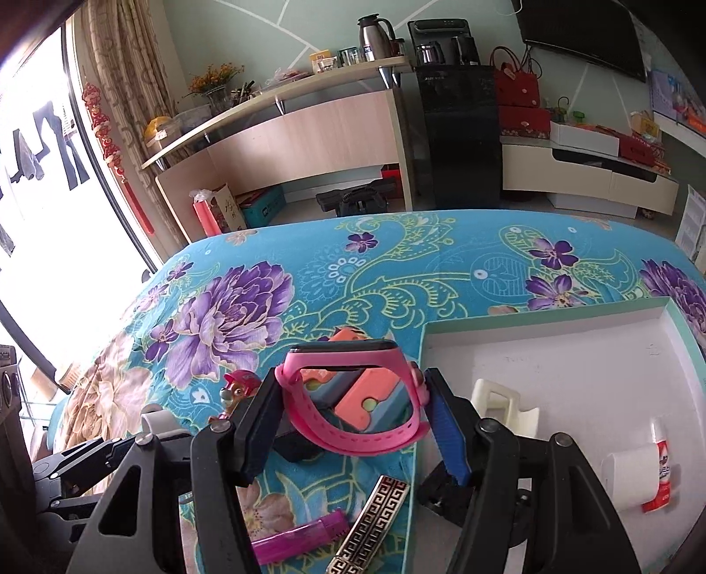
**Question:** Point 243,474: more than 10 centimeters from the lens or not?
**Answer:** No

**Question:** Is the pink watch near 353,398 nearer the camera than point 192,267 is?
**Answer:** Yes

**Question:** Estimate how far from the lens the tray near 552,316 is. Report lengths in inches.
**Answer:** 7.0 inches or so.

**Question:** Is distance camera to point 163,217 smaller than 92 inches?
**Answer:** Yes

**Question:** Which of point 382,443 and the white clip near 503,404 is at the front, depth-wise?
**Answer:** Point 382,443 is closest.

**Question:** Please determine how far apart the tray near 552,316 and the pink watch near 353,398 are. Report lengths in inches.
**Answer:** roughly 6.8 inches

